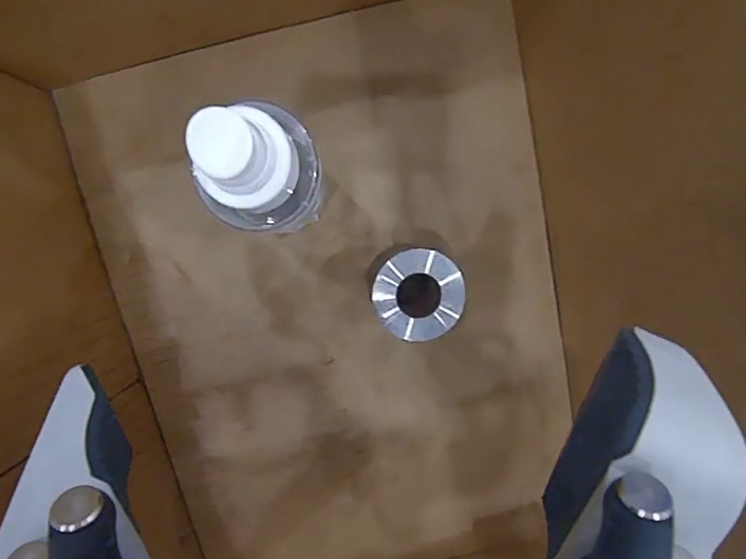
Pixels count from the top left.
Would the white cap @ (244, 162) lead if the white cap @ (244, 162) and the grey metal spool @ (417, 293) got reeled in toward the camera together? -> yes
If a cursor that belongs on the white cap @ (244, 162) sat on the grey metal spool instead, which way would it be off, left or right? -> right
If you subtract the horizontal image position of the grey metal spool from that of the white cap @ (244, 162), measured from the left edge, is the result positive? -> no
Which of the white cap @ (244, 162) or the grey metal spool could a straight wire from the camera reach only using the longer length? -> the grey metal spool
